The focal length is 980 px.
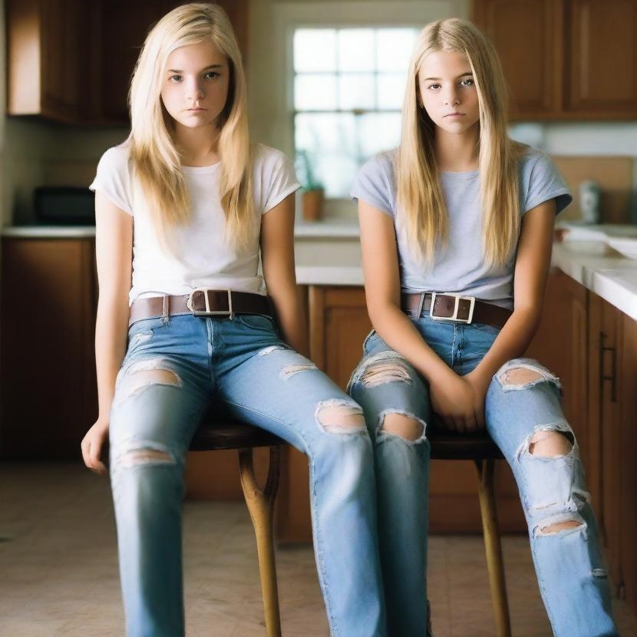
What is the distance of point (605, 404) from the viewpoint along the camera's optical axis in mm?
2249

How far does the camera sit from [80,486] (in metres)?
3.42

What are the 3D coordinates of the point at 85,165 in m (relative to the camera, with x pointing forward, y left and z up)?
(5.03, 1.20, 0.79)

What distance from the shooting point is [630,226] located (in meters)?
4.93

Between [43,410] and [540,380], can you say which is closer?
[540,380]

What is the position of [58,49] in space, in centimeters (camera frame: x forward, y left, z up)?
(426, 114, 118)

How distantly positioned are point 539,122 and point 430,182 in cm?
339

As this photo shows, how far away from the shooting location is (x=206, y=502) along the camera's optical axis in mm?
3089

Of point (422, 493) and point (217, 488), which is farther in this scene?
point (217, 488)

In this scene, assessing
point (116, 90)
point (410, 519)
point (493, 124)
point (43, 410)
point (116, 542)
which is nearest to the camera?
point (410, 519)

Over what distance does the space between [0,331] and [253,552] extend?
1788 mm

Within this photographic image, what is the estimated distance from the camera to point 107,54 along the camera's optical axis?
485 centimetres

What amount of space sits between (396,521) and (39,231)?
2680 mm

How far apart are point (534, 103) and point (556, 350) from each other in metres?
2.58

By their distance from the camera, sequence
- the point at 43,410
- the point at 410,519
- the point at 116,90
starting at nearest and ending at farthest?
the point at 410,519, the point at 43,410, the point at 116,90

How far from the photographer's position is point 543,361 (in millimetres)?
2561

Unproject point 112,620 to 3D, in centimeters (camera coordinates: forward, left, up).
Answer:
(217, 45, -66)

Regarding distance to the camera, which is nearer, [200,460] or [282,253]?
[282,253]

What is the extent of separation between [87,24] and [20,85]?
86 centimetres

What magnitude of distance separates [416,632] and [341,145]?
3971 millimetres

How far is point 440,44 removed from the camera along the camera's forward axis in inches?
71.5

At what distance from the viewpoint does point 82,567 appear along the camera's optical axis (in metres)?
2.54

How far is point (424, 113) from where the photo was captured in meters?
1.93
